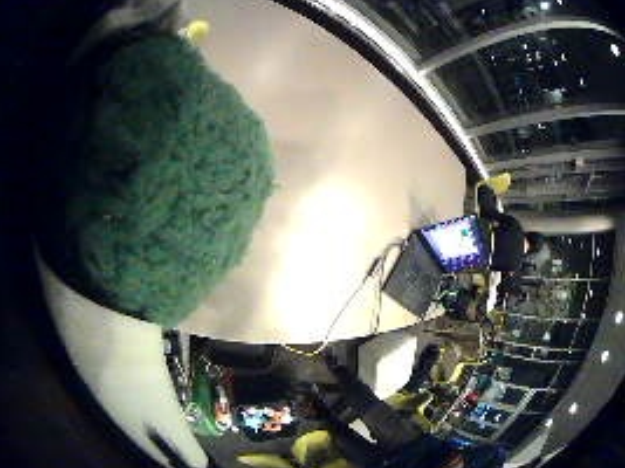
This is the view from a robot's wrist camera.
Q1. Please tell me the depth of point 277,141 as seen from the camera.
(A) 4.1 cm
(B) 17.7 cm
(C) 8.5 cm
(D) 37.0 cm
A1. D

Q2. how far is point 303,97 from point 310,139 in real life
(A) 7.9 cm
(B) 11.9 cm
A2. B

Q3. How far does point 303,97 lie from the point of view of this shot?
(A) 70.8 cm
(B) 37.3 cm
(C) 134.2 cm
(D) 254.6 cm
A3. B

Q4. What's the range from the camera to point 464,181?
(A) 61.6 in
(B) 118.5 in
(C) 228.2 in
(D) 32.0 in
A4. D

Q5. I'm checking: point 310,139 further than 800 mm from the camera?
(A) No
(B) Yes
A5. A

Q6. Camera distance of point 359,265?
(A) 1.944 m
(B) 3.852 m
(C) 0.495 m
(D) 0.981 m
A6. C

